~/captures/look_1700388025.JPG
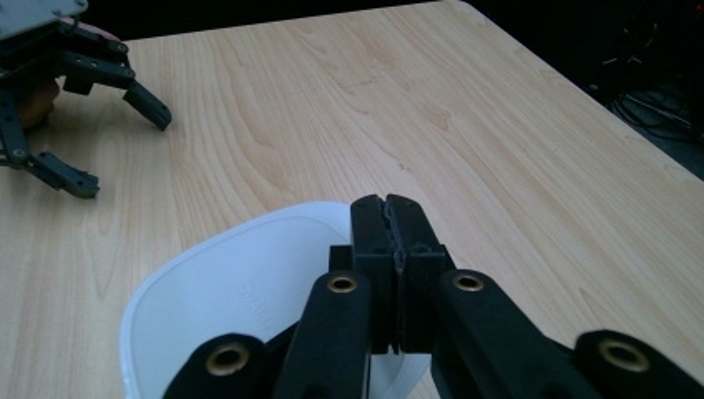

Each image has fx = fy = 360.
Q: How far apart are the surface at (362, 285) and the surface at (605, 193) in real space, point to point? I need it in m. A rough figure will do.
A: 0.32 m
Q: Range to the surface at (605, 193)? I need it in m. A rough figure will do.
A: 0.30 m
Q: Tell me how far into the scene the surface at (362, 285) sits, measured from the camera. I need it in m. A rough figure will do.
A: 0.07 m
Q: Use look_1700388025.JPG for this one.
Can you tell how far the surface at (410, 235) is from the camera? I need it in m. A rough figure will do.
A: 0.09 m
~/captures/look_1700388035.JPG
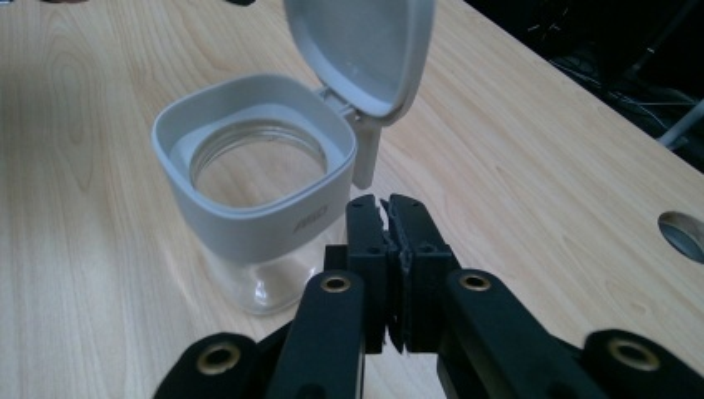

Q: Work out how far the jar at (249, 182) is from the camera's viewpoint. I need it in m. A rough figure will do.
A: 0.27 m
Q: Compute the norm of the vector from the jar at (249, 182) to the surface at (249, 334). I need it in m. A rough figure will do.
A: 0.11 m
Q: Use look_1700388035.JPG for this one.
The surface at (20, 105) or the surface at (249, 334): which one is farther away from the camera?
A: The surface at (20, 105)
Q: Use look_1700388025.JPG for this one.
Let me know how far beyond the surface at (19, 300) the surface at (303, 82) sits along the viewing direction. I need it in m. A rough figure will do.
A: 0.16 m
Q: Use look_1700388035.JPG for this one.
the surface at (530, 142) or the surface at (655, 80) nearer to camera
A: The surface at (530, 142)
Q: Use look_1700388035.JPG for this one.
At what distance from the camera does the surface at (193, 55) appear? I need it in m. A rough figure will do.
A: 0.35 m
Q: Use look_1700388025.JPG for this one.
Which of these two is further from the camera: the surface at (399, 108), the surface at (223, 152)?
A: The surface at (399, 108)
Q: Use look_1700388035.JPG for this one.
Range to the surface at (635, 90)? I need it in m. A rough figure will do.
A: 1.64 m
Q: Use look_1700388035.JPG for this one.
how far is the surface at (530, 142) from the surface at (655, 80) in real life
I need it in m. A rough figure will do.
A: 1.89 m
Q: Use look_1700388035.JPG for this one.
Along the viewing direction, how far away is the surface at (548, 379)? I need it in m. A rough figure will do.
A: 0.05 m
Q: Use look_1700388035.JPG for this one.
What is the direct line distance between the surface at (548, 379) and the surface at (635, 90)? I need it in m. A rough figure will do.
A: 2.11 m
